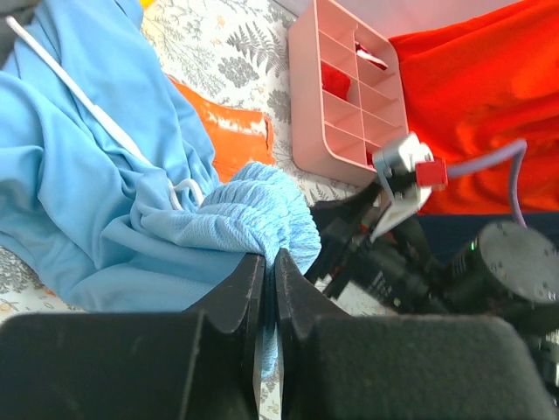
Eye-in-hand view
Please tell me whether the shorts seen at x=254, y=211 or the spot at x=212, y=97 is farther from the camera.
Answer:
The spot at x=212, y=97.
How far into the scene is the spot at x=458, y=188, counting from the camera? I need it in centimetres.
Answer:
67.0cm.
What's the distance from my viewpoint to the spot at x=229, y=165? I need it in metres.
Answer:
0.437m.
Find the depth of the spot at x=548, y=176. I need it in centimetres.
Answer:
56.6cm.
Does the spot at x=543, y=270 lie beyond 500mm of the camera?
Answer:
Nope.
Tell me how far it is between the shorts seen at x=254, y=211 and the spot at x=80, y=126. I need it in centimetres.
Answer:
24.8cm.
